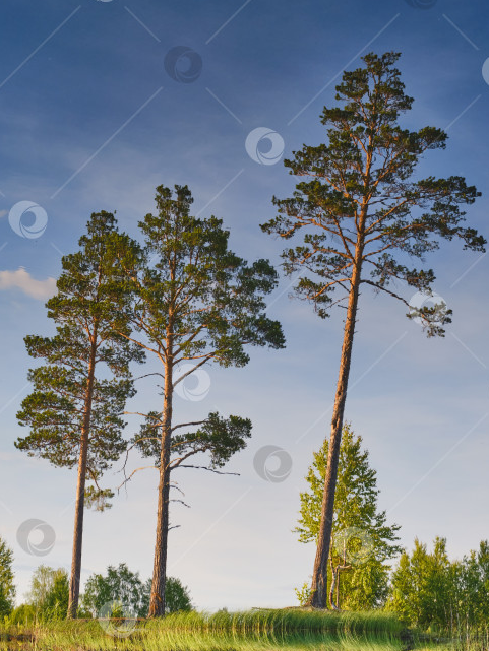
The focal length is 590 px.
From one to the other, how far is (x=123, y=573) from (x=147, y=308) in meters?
50.3

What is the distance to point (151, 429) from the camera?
2136 cm

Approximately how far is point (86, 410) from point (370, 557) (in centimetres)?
1558

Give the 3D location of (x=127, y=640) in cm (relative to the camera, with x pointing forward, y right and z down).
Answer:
(1262, -248, 669)

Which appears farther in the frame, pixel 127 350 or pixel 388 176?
pixel 127 350

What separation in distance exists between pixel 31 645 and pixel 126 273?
12.2 meters

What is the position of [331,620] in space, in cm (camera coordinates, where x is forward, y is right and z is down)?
(1348, 199, 671)

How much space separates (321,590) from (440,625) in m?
27.0

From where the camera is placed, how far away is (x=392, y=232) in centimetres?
1926

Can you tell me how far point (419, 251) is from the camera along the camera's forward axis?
19.5 meters

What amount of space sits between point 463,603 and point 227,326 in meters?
39.3

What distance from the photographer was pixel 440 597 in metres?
44.1

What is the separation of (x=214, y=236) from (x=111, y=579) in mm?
50792

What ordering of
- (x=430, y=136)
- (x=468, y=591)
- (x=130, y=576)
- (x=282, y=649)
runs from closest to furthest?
(x=282, y=649) < (x=430, y=136) < (x=468, y=591) < (x=130, y=576)

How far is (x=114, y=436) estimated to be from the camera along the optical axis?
2512cm

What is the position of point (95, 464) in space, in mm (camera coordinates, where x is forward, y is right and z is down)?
(25233, -6365, 5926)

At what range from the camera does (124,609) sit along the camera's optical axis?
47.6 feet

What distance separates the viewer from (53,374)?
25.1 meters

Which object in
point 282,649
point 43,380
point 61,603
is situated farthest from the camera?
point 61,603

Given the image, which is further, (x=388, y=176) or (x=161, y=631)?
(x=388, y=176)

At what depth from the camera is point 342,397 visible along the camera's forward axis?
18000mm

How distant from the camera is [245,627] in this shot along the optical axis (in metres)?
12.4
